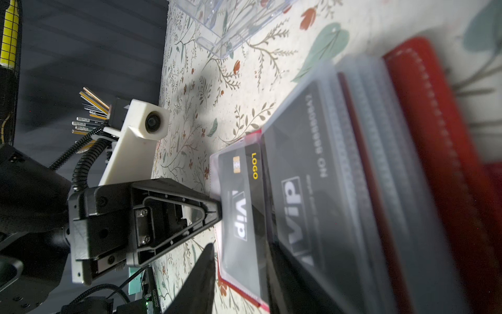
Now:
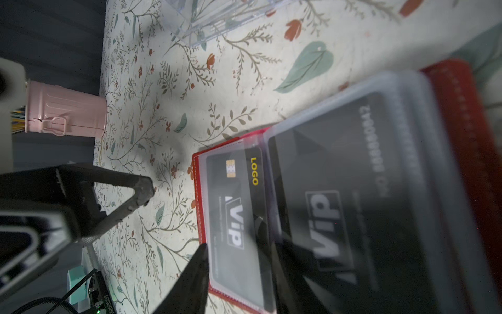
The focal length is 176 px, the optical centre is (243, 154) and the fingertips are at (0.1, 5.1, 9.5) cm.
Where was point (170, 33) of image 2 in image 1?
[207, 51]
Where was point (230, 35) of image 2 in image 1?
[253, 39]
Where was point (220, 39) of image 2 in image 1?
[244, 46]
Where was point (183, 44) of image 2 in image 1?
[216, 58]
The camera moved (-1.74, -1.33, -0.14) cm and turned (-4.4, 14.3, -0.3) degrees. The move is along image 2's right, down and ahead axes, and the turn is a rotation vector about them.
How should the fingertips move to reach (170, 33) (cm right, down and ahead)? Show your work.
Same point in image 1: (207, 51)
Lens distortion: small
Without the rotation = (207, 51) rotated by (4.4, -14.3, 0.3) degrees = (155, 21)
Shift in x = 155 − 170 = -15 px
Pixels from centre = 155 − 243 = -88 px
Depth = (focal length × move right − pixels from centre × move ahead) ÷ shift = (176 × (-1.74) − (-88) × (-0.14)) ÷ (-15) = (-306.24 − 12.32) ÷ (-15) = -318.56 ÷ (-15) = 21.2 cm
Right of the camera ≈ -8.8 cm
Down from the camera ≈ -13.6 cm
From the fingertips = (right, down, depth) − fingertips = (-8.8, -13.6, 21.2) − (0.1, 5.1, 9.5) = (-8.9, -18.7, 11.7) cm
Between the fingers? no
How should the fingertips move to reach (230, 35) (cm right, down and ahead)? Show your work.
Same point in image 1: (253, 39)
Lens distortion: small
Without the rotation = (253, 39) rotated by (4.4, -14.3, 0.3) degrees = (209, 16)
Shift in x = 209 − 230 = -21 px
Pixels from centre = 209 − 243 = -34 px
Depth = (focal length × move right − pixels from centre × move ahead) ÷ shift = (176 × (-1.74) − (-34) × (-0.14)) ÷ (-21) = (-306.24 − 4.76) ÷ (-21) = -311 ÷ (-21) = 14.8 cm
Right of the camera ≈ -1.1 cm
Down from the camera ≈ -9.3 cm
From the fingertips = (right, down, depth) − fingertips = (-1.1, -9.3, 14.8) − (0.1, 5.1, 9.5) = (-1.2, -14.4, 5.3) cm
Between the fingers? no
